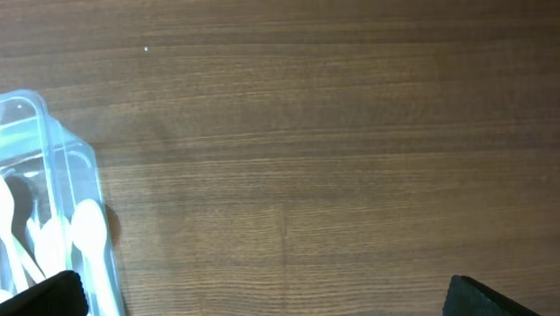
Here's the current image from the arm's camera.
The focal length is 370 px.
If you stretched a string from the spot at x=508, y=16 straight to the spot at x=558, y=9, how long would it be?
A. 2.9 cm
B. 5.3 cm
B
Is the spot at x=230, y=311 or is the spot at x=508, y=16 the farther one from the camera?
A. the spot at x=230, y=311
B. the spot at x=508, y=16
B
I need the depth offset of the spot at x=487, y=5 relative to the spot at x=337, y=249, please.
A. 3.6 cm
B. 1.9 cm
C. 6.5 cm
C
